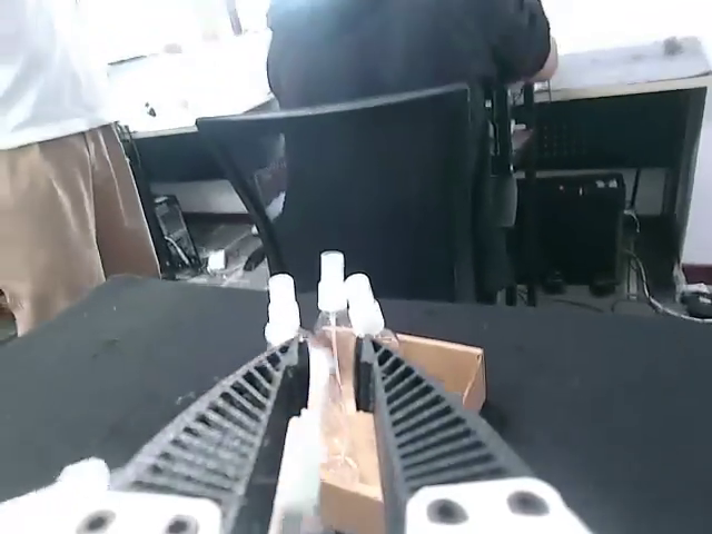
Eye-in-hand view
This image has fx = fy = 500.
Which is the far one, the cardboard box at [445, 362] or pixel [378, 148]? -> Pixel [378, 148].
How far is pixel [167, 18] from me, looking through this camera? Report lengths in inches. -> 83 in.
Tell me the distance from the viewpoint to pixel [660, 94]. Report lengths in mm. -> 1339 mm.
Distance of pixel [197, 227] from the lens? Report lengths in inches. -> 94 in.
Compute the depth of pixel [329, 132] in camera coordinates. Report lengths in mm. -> 714 mm.
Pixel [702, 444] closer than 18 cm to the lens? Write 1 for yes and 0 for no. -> 0
